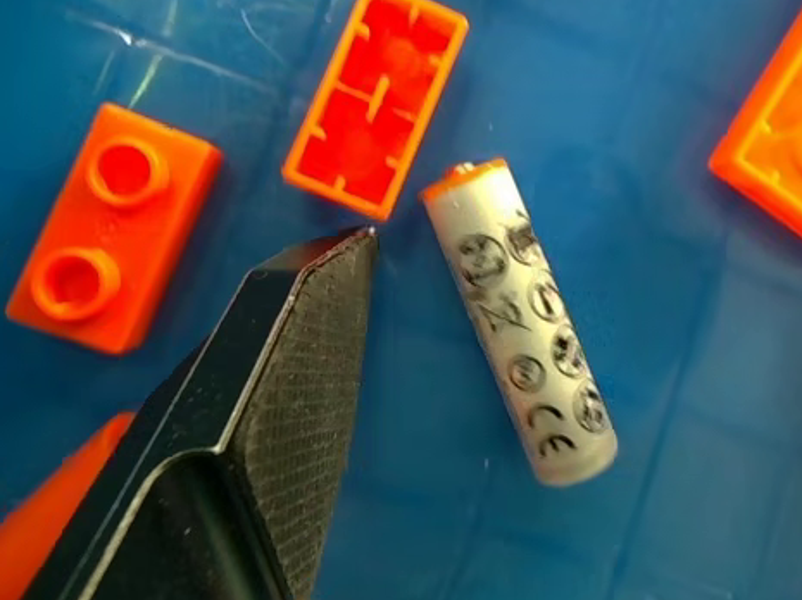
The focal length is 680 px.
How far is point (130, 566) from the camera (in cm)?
5.2
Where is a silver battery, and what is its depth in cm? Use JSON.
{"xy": [521, 321], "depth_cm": 10.3}
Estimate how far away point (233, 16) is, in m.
0.109
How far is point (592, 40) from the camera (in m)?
0.122
